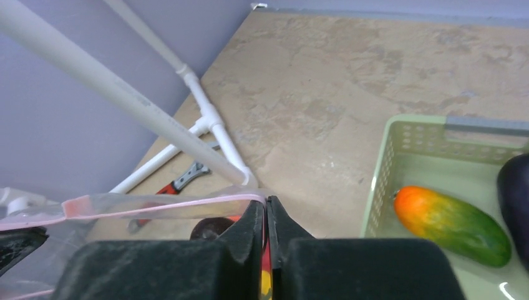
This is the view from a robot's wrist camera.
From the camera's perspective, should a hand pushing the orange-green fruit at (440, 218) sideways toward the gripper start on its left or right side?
right
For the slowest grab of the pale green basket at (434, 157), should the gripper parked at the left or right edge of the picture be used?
left
